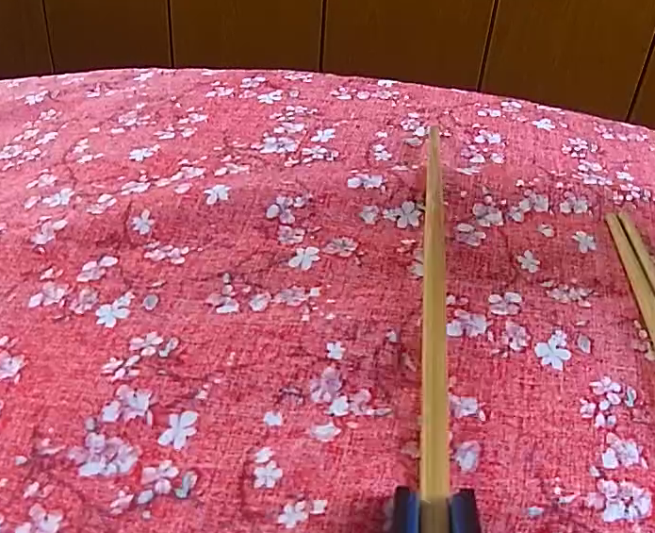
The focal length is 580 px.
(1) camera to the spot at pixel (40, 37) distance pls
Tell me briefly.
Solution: Seen from the camera, the spot at pixel (40, 37) lies at a depth of 1380 millimetres.
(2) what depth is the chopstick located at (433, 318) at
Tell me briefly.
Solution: The range from the camera to the chopstick located at (433, 318) is 162 millimetres.
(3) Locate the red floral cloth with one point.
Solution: (53, 367)
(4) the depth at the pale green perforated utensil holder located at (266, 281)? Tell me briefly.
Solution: I can't tell, because I don't see any pale green perforated utensil holder.
